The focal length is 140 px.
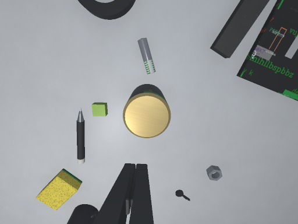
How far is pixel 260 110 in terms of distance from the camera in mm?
332

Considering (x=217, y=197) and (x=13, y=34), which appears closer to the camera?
(x=13, y=34)

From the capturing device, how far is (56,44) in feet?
0.94

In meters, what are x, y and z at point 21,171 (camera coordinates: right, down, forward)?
(-0.336, 0.155, 0.381)

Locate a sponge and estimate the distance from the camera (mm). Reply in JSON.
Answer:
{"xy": [59, 189], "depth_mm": 361}

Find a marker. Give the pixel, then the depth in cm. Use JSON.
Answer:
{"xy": [80, 138], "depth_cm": 33.4}

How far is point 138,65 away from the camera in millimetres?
300

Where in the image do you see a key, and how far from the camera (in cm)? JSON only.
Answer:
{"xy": [180, 194], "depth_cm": 40.2}

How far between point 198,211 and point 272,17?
0.50m

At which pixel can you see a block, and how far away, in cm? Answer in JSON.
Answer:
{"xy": [99, 109], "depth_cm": 31.1}

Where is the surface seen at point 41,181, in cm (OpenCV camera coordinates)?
(-29.1, 18.6, 39.1)

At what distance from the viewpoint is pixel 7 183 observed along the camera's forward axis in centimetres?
39.3

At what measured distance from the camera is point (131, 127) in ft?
0.73

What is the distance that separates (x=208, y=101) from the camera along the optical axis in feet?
1.06

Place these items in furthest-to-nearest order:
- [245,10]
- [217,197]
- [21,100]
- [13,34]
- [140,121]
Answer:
[217,197], [21,100], [13,34], [245,10], [140,121]

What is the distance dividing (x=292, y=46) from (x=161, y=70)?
255mm

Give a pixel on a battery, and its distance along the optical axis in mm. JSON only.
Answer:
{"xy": [146, 55], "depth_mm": 278}

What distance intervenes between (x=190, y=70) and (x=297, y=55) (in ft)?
0.67

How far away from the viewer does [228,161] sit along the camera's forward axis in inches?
14.74

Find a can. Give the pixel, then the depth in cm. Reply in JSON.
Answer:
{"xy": [146, 112], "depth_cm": 21.6}

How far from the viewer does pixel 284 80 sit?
29.9 cm

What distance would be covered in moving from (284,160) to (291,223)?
247 mm

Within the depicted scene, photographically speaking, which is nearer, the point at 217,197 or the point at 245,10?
the point at 245,10
